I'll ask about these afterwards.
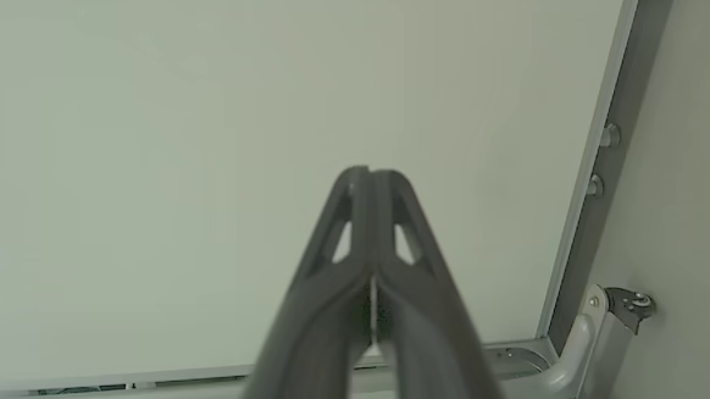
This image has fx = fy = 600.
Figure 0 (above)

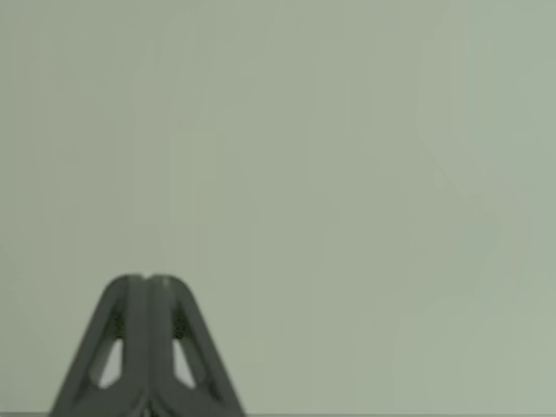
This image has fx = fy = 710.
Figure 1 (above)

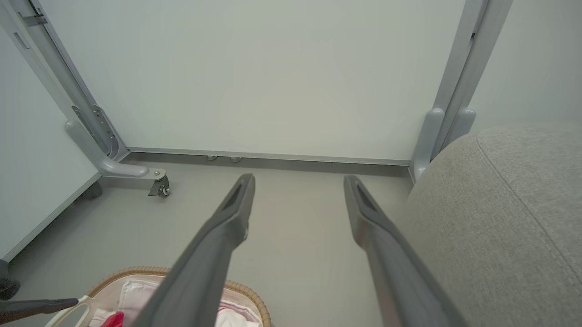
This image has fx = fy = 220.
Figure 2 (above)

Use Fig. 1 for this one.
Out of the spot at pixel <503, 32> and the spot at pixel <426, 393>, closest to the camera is the spot at pixel <503, 32>.
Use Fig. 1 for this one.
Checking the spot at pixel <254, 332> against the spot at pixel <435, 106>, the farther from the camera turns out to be the spot at pixel <254, 332>.
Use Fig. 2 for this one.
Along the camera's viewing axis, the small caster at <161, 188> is 0.647 m out.
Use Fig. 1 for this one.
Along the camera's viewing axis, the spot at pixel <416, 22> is 0.629 m out.
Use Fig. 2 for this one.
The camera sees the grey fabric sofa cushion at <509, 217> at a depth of 0.190 m.
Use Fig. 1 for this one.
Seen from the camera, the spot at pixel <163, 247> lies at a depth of 0.728 m.
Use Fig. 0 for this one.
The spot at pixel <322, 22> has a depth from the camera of 0.676 m.
